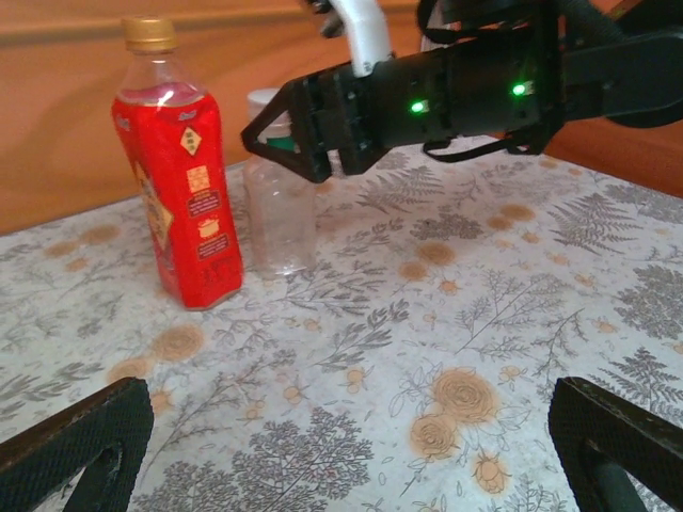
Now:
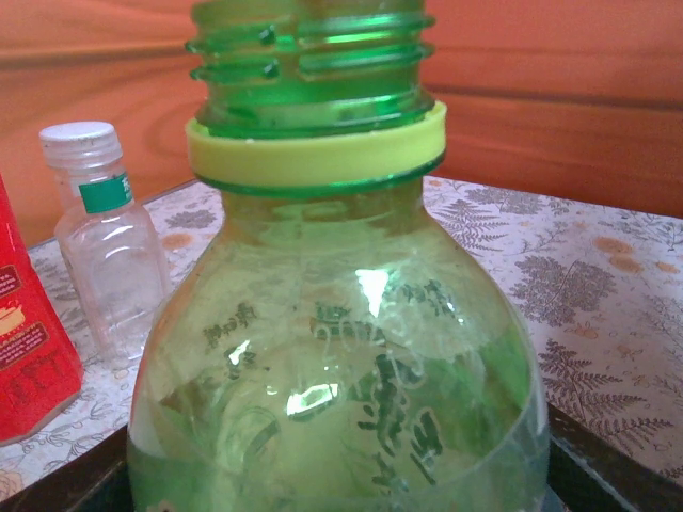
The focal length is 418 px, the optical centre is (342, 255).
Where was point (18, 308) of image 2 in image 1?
[216, 221]
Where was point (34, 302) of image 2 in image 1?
[225, 218]
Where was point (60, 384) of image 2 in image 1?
[230, 279]
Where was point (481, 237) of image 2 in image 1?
[606, 236]
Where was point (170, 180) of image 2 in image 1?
hidden
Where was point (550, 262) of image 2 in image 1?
[674, 276]
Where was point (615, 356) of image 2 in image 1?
out of view
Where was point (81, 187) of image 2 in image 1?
[268, 139]
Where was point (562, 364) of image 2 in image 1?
[646, 372]
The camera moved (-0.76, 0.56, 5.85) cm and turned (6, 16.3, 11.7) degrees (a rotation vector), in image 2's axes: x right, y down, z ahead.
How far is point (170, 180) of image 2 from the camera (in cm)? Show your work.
Match in image 1: hidden, so can't triangulate
Depth: about 65.1 cm
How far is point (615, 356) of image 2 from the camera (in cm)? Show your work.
Match in image 1: out of view, so can't triangulate
Depth: about 30.5 cm
